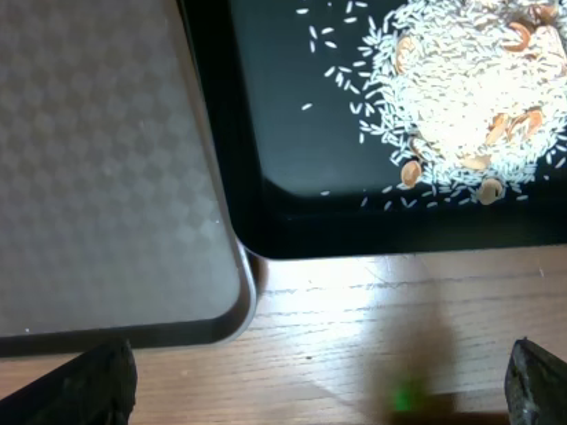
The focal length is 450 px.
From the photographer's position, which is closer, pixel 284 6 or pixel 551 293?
pixel 284 6

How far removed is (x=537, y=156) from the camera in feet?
0.77

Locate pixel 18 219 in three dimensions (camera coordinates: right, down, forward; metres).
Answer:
(-0.186, 0.005, 0.327)

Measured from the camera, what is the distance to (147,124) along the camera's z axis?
0.28 meters

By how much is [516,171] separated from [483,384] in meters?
0.16

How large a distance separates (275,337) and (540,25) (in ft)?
0.82

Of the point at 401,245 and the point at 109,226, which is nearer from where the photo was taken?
the point at 401,245

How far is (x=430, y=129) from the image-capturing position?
0.782 ft

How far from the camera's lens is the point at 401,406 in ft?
1.06

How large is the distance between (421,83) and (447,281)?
126 mm

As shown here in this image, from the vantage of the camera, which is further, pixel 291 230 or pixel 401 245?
pixel 291 230

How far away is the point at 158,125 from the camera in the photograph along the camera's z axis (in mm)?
279

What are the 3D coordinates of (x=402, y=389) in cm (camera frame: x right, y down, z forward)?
(8.7, 12.9, 31.8)

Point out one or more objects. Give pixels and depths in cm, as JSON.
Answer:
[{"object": "black tray", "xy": [291, 107], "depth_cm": 25.6}, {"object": "rice", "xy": [476, 72], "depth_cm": 21.8}]

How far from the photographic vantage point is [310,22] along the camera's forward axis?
9.30 inches

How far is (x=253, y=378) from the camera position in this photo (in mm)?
341

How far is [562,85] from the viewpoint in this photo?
0.708ft

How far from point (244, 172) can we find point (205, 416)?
0.22m
